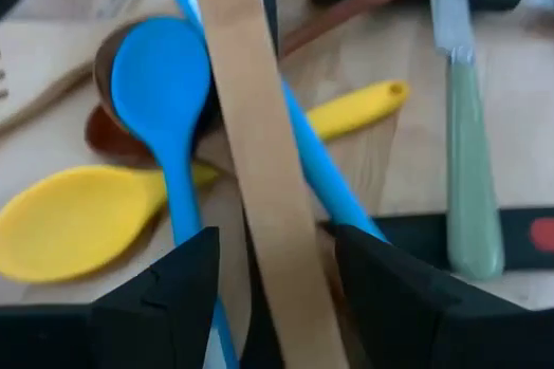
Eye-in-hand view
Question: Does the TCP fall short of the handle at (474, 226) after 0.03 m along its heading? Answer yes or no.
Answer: No

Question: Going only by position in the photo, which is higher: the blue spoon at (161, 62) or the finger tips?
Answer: The blue spoon at (161, 62)

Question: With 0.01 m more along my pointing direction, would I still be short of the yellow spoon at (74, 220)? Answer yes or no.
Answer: Yes

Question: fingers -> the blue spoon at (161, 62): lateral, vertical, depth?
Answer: 0.048 m to the left; 0.053 m up; 0.058 m forward

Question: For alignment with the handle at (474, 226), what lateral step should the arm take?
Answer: 0.074 m to the right

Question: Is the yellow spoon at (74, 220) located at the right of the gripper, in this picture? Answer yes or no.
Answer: No

